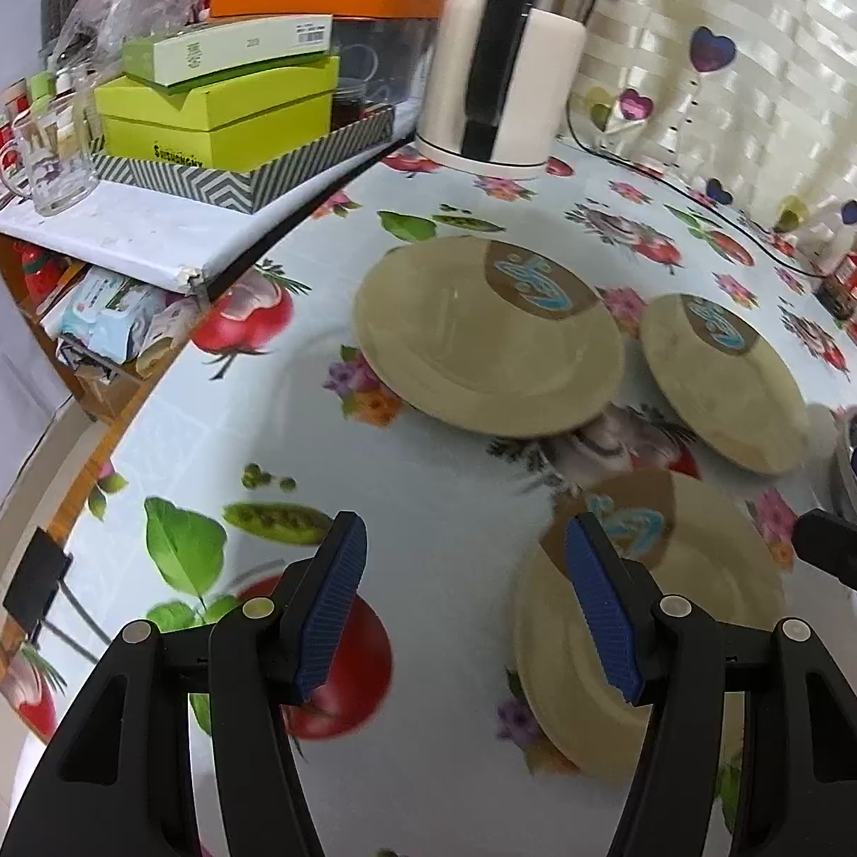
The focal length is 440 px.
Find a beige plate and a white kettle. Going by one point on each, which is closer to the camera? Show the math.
Beige plate: at (482, 333), depth ~ 23.5 cm
White kettle: at (493, 129), depth ~ 33.1 cm
Compare the depths: 23.5 < 33.1
Closer: beige plate
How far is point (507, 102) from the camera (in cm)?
31.2
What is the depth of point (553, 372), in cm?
22.7
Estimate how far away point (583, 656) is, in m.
0.147
